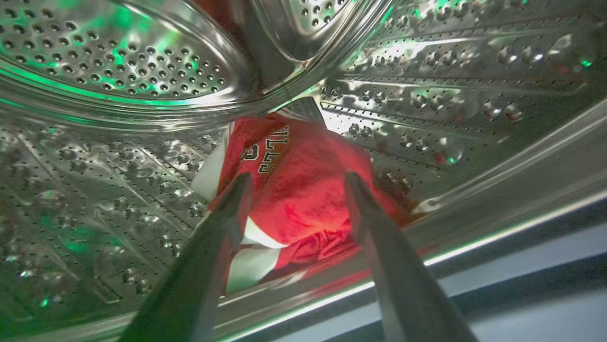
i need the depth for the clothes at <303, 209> 165 mm
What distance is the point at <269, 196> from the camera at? 164 mm
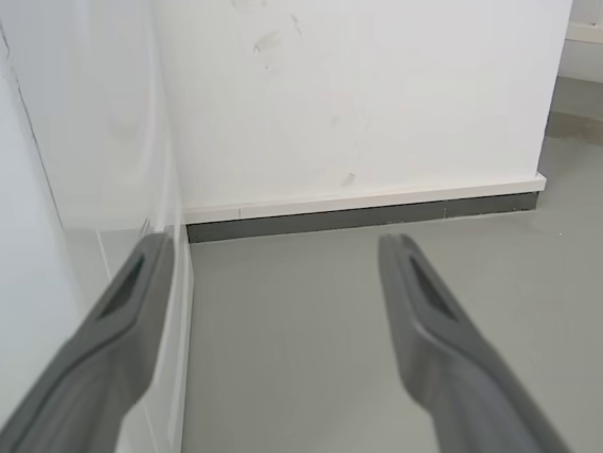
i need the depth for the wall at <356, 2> 824 mm
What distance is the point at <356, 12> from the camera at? 833 mm
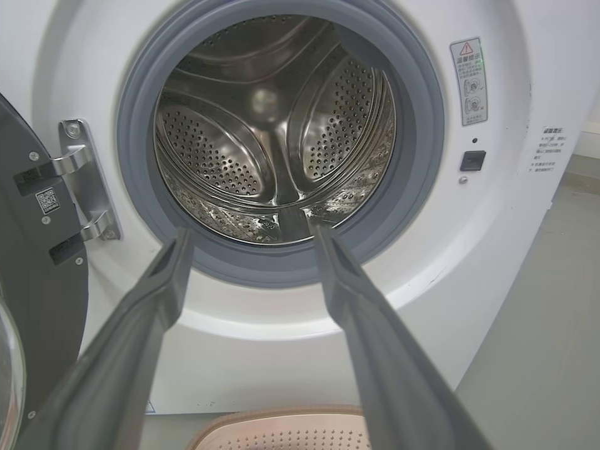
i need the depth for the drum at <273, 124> 690 mm
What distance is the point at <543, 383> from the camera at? 662 mm
